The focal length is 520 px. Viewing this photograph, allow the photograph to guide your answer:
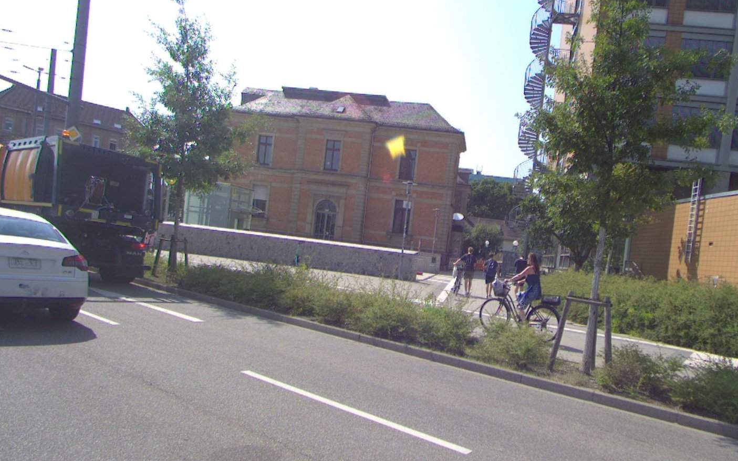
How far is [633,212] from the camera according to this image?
751 cm

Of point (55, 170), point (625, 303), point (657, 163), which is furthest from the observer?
point (625, 303)

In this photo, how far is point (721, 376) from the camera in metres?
6.39

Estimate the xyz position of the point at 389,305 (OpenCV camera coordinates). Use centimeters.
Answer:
(39, 135, 953)

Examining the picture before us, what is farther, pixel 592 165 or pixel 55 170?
pixel 55 170

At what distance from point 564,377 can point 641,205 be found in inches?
102

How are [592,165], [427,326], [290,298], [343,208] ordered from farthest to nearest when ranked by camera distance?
[343,208] → [290,298] → [427,326] → [592,165]

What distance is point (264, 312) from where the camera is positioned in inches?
417

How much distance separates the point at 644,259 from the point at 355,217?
73.5 feet

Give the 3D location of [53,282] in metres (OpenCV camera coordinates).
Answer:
(-4.00, 0.66, 7.03)

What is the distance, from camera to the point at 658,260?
83.8 feet

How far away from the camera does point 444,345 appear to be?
8415 millimetres

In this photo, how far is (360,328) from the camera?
935 centimetres

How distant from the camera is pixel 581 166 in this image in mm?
7703

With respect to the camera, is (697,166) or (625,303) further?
(625,303)

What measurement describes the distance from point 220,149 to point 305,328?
7.32 meters

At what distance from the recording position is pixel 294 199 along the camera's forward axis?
4372 centimetres

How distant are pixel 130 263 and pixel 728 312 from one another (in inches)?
557

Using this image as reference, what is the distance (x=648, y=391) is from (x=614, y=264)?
11.2m

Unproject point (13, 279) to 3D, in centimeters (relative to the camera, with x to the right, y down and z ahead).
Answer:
(-424, 58, 669)

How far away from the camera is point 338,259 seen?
24.5m

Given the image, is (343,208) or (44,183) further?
(343,208)

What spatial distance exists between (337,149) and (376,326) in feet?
117
